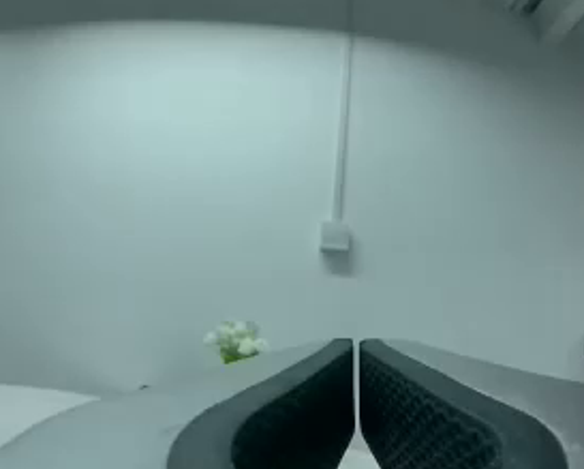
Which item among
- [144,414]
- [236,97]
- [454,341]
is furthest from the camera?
[236,97]

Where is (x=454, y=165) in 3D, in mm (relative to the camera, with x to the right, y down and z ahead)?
(592, -242, 1067)

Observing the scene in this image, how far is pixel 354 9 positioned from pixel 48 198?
1466 mm

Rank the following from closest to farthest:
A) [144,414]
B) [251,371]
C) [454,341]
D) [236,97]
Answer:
1. [144,414]
2. [251,371]
3. [454,341]
4. [236,97]

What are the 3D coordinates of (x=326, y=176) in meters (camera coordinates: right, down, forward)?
(0.114, -0.195, 1.077)

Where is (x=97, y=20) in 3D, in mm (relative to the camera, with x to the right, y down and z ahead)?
(-955, -953, 1237)

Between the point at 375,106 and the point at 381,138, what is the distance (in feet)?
0.447

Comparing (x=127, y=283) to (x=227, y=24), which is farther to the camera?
(x=227, y=24)

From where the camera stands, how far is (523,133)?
3.537 feet

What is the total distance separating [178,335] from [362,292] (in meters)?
0.592

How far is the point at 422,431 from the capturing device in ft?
0.257

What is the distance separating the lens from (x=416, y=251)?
40.37 inches

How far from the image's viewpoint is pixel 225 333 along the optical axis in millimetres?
825

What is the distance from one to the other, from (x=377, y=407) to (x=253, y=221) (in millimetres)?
978

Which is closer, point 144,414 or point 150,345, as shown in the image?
point 144,414

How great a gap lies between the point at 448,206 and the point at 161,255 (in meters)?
0.984

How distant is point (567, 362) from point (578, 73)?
1396mm

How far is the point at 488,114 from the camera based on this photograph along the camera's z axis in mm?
1095

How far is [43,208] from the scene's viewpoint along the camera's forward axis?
110.2 centimetres

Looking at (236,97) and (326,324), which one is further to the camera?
(236,97)

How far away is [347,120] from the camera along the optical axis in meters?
1.107

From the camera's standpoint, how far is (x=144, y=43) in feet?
3.934

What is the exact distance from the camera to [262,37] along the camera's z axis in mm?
1177
